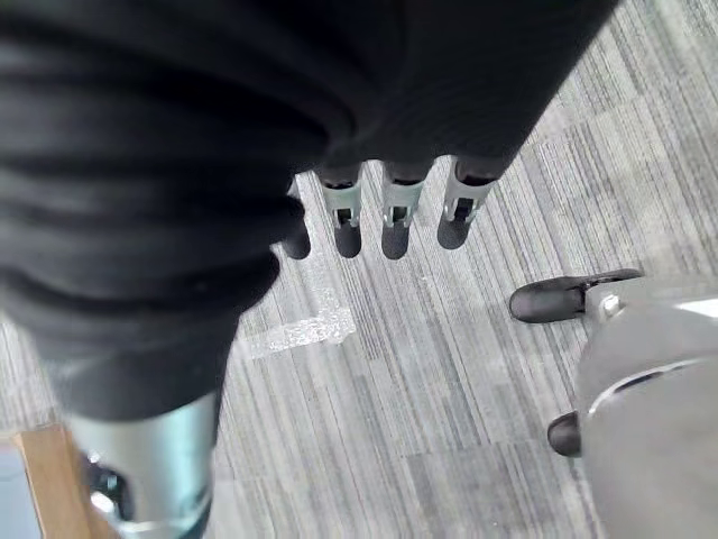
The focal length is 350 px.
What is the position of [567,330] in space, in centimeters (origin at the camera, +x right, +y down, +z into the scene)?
(34.7, 6.8, 54.4)

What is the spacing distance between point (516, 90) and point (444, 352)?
1.950 feet

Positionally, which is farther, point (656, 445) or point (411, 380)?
point (411, 380)

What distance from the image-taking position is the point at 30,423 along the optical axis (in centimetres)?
101.4

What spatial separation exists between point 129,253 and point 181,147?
0.016m

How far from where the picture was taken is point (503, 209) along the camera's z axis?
579mm

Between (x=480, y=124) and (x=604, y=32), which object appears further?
(x=604, y=32)

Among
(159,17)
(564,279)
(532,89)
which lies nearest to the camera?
(159,17)

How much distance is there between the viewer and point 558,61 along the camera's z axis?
67 mm

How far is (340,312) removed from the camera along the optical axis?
709 millimetres

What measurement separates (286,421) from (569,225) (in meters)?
0.679

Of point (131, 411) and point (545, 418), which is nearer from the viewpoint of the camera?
point (131, 411)

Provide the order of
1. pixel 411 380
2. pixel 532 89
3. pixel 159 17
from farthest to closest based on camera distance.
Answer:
pixel 411 380 → pixel 532 89 → pixel 159 17

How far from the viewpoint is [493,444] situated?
0.607m

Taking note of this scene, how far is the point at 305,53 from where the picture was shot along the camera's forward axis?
0.164ft

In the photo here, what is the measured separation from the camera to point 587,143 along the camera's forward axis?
0.540m

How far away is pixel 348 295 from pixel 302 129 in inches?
25.17

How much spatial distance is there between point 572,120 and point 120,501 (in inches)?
27.14

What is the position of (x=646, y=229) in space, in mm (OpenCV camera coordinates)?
(446, -83, 515)

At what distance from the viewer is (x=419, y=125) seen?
0.082 metres

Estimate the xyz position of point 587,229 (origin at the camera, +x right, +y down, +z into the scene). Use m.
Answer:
(0.379, -0.087, 0.545)

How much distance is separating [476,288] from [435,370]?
16.4 centimetres

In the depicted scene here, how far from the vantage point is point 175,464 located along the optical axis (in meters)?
0.082
